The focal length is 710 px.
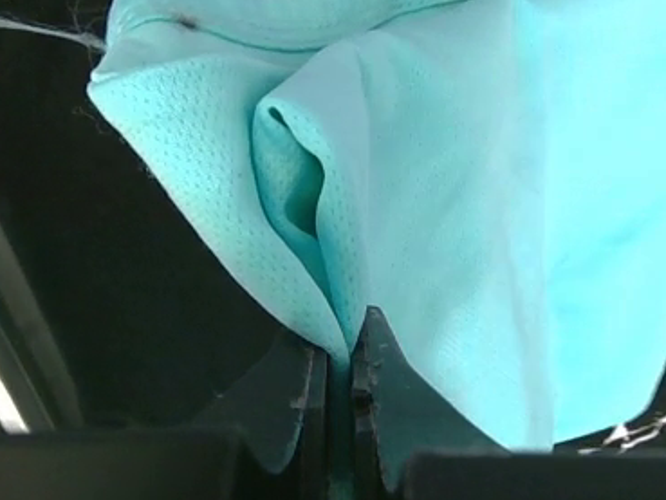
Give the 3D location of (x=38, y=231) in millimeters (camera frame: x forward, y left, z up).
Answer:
(277, 115, 7)

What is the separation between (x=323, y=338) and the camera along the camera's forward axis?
0.117m

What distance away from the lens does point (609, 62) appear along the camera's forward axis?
0.231 m

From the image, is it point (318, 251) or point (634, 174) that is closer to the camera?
point (318, 251)

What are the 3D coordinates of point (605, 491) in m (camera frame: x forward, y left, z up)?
(0.032, -0.013, -0.011)

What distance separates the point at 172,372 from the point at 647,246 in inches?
7.91

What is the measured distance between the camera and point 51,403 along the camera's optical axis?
32.5cm

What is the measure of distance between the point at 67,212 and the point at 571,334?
0.204m

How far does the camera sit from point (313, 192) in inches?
4.87

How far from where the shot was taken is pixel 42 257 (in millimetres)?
280

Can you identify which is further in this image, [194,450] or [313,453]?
[313,453]

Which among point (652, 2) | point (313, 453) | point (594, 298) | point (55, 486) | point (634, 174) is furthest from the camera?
point (594, 298)

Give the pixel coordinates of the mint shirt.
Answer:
(497,192)

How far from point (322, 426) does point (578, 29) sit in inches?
7.28

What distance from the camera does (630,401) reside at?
0.301m

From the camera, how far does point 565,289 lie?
0.272 meters

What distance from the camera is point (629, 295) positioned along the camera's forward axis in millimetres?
280

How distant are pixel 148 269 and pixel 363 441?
0.218m
